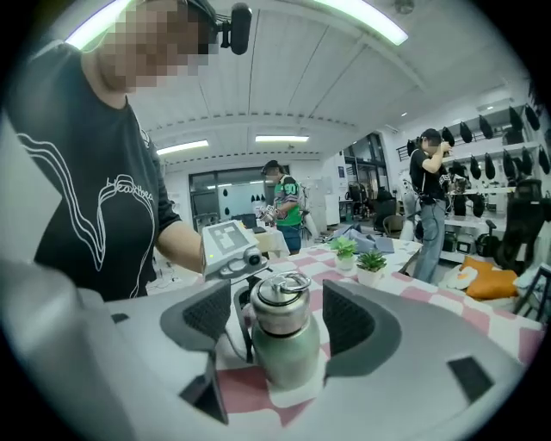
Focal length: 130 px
For the surface at column 207, row 245 and the surface at column 244, row 140, which is farther from the camera?
Answer: surface at column 244, row 140
Tell me the distance from the viewpoint to the surface at column 322, row 111. Give it in centimetres. Round it. Leave out the unit.
Answer: 207
camera to the surface at column 329, row 125 distance pls
Give it in centimetres. Round it. Leave out the unit.
Answer: 241
